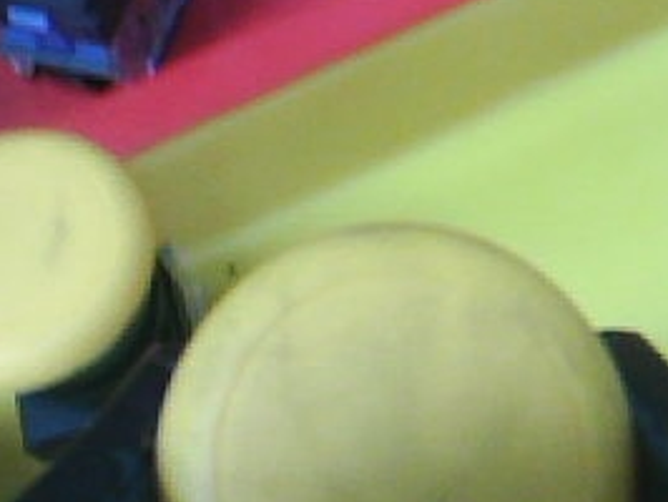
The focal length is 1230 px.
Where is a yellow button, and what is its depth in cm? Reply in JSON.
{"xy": [393, 437], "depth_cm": 8.9}
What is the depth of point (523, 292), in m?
0.10
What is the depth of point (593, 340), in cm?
9.7
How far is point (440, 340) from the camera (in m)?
0.09
